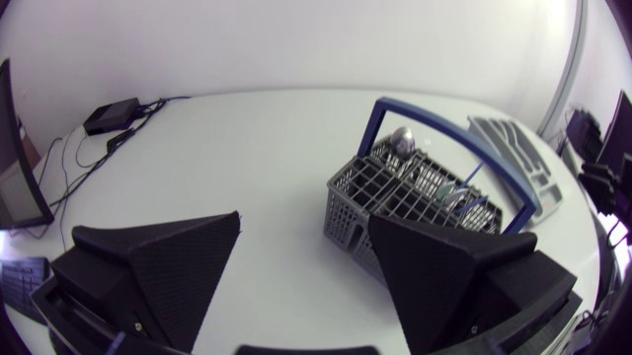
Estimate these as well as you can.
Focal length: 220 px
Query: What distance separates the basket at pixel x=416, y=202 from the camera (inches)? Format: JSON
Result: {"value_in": 9.4}
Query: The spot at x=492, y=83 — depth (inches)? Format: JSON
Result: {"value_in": 26.5}
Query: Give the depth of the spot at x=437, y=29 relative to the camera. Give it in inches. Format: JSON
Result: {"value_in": 21.3}
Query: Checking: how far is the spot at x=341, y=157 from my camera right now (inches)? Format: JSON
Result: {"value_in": 18.2}
